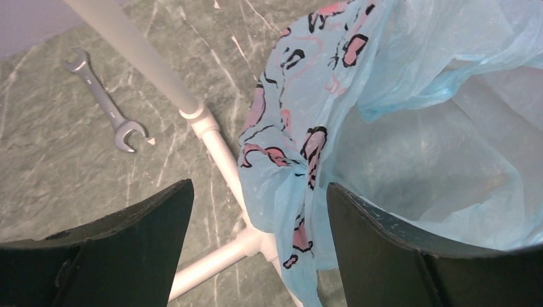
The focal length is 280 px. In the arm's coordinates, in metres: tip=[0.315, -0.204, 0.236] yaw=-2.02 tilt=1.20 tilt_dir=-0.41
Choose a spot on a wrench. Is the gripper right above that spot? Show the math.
Wrench: at (125, 126)
Where the gripper would land: (273, 209)
Error right in the image ≈ -0.234 m
Error up in the image ≈ 0.136 m
Image right, in the arm's axes = (cos(yaw), sin(yaw)) = (cos(-2.02), sin(-2.02)) = (-0.434, -0.901)
Image up, in the arm's axes = (-sin(yaw), cos(yaw)) = (0.901, -0.434)
Move = error right * image right + error up * image up = -0.234 * (-0.434, -0.901) + 0.136 * (0.901, -0.434) = (0.224, 0.152) m
Target = tip + move = (0.315, -0.204) + (0.224, 0.152) = (0.539, -0.052) m
Length of the move = sqrt(0.224^2 + 0.152^2) = 0.271 m
Lined up (within 0.02 m)? 0.271 >= 0.02, so no
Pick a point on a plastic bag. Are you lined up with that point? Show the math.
Plastic bag: at (351, 125)
Where the gripper would land: (273, 209)
Error right in the image ≈ 0.098 m
Error up in the image ≈ 0.130 m
Image right, in the arm's axes = (cos(yaw), sin(yaw)) = (cos(-2.02), sin(-2.02)) = (-0.434, -0.901)
Image up, in the arm's axes = (-sin(yaw), cos(yaw)) = (0.901, -0.434)
Move = error right * image right + error up * image up = 0.098 * (-0.434, -0.901) + 0.130 * (0.901, -0.434) = (0.075, -0.145) m
Target = tip + move = (0.315, -0.204) + (0.075, -0.145) = (0.390, -0.349) m
Length of the move = sqrt(0.075^2 + (-0.145)^2) = 0.163 m
Lined up (within 0.02 m)? 0.163 >= 0.02, so no
